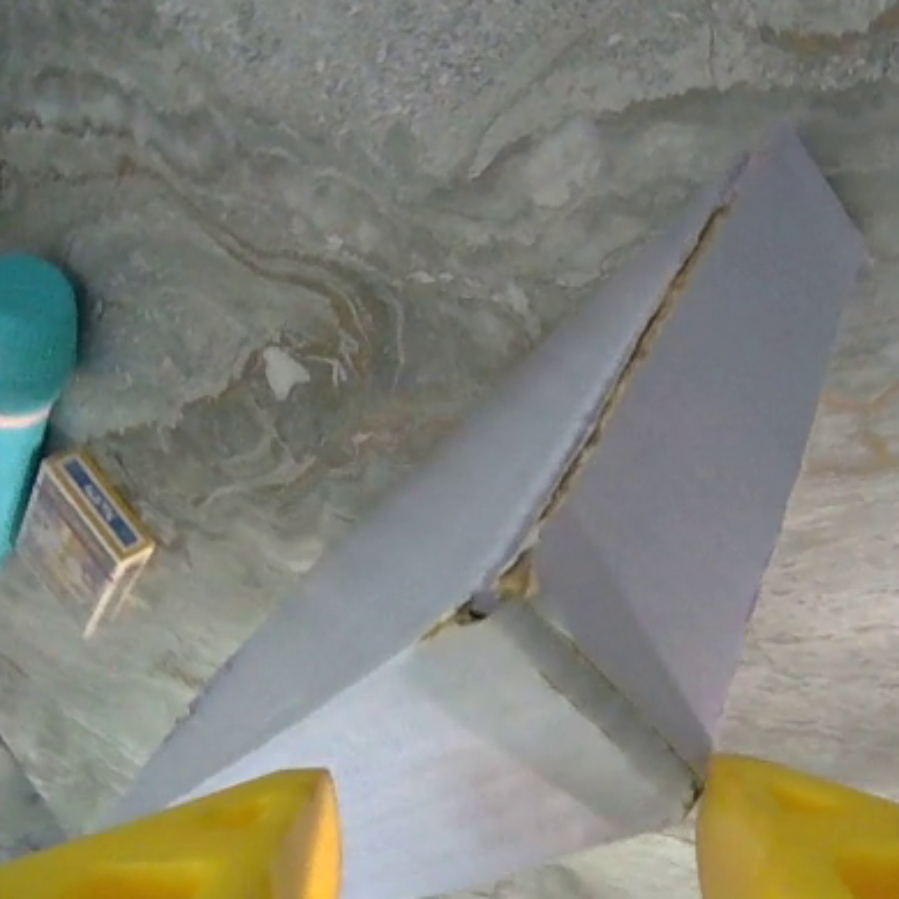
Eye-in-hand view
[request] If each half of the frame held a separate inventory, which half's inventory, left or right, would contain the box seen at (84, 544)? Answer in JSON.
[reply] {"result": "left"}
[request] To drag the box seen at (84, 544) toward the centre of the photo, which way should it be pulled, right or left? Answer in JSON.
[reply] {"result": "right"}
